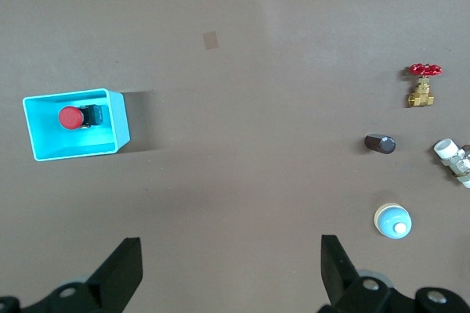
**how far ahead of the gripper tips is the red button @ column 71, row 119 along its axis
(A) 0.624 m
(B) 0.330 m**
(B)

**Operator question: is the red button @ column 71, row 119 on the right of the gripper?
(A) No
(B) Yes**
(A)

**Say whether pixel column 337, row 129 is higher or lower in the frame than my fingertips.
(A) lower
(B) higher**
(B)

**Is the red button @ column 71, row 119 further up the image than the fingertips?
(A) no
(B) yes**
(B)

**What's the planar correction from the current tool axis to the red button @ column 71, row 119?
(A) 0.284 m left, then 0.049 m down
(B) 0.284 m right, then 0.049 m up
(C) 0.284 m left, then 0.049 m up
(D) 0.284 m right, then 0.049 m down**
(C)

